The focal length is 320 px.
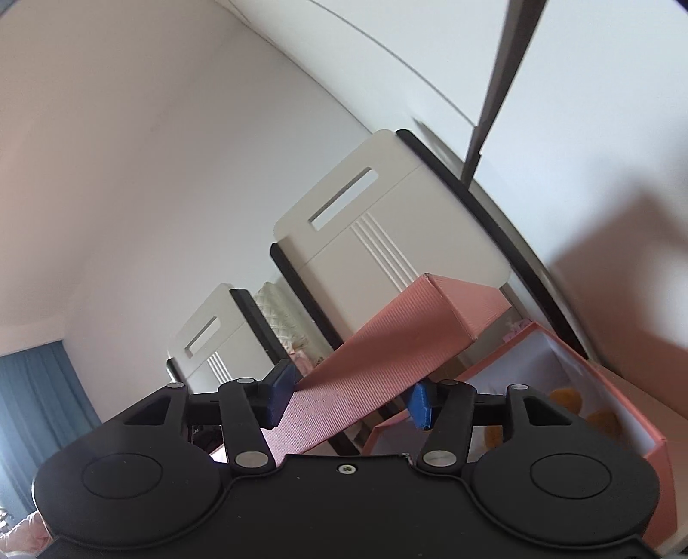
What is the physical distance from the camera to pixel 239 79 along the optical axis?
4.863 feet

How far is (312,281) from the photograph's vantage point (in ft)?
1.843

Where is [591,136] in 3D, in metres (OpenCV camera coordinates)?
(0.142, -0.089, 0.131)

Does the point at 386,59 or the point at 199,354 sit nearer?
the point at 386,59

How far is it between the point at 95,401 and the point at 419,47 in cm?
356.5

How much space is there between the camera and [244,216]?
158.1cm

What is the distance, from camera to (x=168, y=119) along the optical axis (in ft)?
5.328

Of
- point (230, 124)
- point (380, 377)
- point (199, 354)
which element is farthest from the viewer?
point (230, 124)

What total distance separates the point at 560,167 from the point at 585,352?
0.337 metres

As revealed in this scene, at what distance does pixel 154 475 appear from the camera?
0.047 m

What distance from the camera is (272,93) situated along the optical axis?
145.5 centimetres

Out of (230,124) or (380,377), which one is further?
(230,124)

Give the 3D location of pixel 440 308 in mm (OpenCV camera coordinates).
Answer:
(30, 6, 102)

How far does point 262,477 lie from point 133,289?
7.742 feet

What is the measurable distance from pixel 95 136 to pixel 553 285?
2.490 metres

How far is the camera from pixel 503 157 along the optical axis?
0.274 metres

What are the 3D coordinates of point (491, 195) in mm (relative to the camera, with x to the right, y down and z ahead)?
(212, -139, 431)

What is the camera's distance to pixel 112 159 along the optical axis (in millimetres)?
1635

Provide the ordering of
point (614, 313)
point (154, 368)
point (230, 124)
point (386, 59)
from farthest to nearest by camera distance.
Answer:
point (154, 368) → point (230, 124) → point (386, 59) → point (614, 313)

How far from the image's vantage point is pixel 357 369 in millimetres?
115

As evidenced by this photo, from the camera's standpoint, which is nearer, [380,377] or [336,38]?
[380,377]

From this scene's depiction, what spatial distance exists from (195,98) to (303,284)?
1.776 meters

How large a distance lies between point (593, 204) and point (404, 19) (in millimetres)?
230
